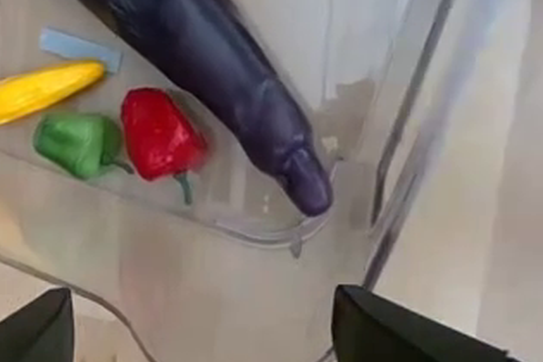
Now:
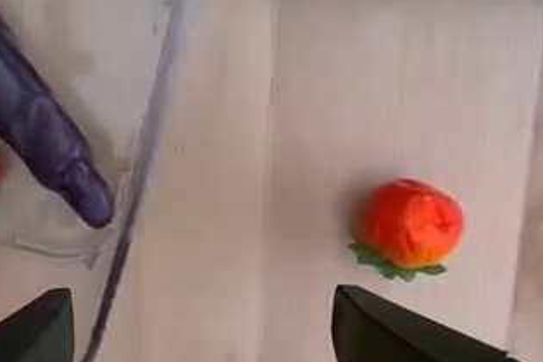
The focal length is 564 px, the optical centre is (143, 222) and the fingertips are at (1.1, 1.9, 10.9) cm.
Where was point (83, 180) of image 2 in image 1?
[303, 166]
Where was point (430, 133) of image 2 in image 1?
out of view
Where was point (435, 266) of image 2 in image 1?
out of view
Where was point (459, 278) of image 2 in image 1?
out of view
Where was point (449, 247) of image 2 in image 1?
out of view
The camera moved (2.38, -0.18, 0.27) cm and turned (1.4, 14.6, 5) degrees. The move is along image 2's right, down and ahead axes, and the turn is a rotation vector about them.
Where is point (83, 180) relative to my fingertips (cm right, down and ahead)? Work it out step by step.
In image 1: (303, 166)
Lens distortion: small
Corrected for the turn = (303, 166) rotated by (-1.4, -14.6, -5) degrees = (151, 175)
Shift in x = 151 - 83 = 68 px
Pixels from centre = 151 - 143 = 8 px
Depth = (focal length * move right - pixels from centre * move ahead) / shift = (564 * 2.38 - 8 * 0.27) / 68 = (1342.32 - 2.16) / 68 = 1340.16 / 68 = 19.7 cm
Right of the camera = (x - centre x) * depth / focal length = (83 - 143) * 19.7 / 564 = -2.1 cm
Down from the camera = (y - centre y) * depth / focal length = (180 - 222) * 19.7 / 564 = -1.5 cm
From the fingertips = (right, down, depth) - fingertips = (-2.1, -1.5, 19.7) - (1.1, 1.9, 10.9) = (-3.2, -3.4, 8.8) cm
Is that point where the fingertips would close? no
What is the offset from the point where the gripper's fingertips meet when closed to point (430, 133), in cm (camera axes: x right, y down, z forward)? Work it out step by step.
In image 1: out of view, so can't triangulate
Depth ~ 20.8 cm
Right of the camera = (x - centre x) * depth / focal length = (430 - 143) * 20.8 / 564 = 10.6 cm
Down from the camera = (y - centre y) * depth / focal length = (133 - 222) * 20.8 / 564 = -3.3 cm
From the fingertips = (right, down, depth) - fingertips = (10.6, -3.3, 20.8) - (1.1, 1.9, 10.9) = (9.5, -5.2, 9.9) cm
Is that point where the fingertips would close? no
